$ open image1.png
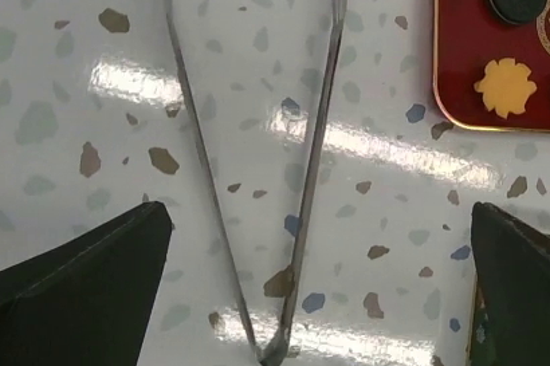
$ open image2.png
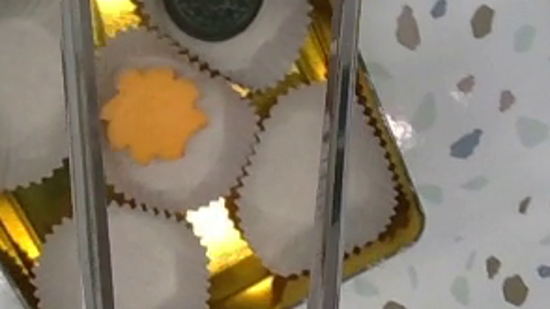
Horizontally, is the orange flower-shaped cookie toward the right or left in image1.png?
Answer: Right
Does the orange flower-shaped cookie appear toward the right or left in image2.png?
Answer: Left
